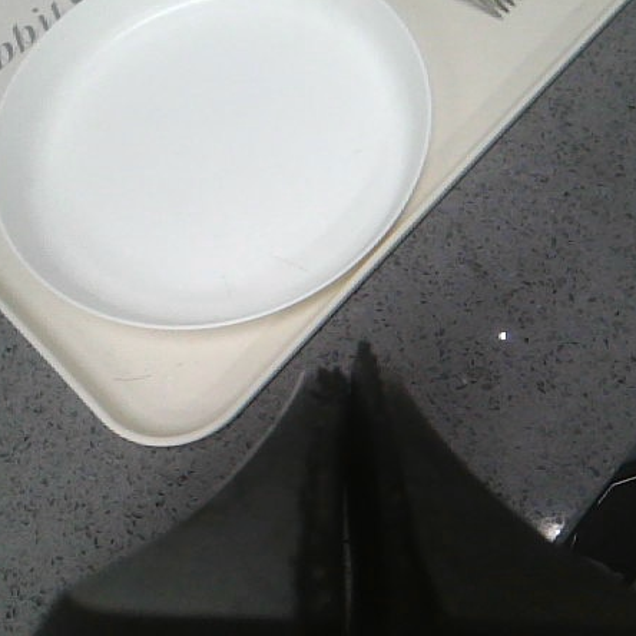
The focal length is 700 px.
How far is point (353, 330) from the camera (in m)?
0.271
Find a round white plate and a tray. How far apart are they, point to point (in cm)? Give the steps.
Round white plate: pixel (209, 141), depth ≈ 30.8 cm
Tray: pixel (161, 386), depth ≈ 26.7 cm
Offset in the image plane ≈ 10.0 cm
Depth offset = 30.8 − 26.7 = 4.1 cm
Straight-line distance = √(offset in the image plane² + depth offset²) = √(10.0² + 4.1²) = 10.8 cm
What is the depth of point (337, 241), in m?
0.280
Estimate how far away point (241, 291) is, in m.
0.276
